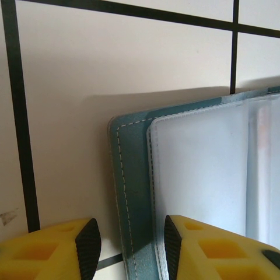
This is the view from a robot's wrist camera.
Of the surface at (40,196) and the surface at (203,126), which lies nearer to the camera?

surface at (40,196)

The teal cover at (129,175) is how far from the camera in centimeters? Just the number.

8.8

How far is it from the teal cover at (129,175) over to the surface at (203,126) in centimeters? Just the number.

4.1

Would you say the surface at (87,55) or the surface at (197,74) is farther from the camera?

surface at (197,74)

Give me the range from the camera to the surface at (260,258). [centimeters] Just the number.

6.1

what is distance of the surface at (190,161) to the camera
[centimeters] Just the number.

10.2

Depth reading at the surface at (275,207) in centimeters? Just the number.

13.9

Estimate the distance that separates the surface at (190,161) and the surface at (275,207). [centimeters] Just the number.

7.4

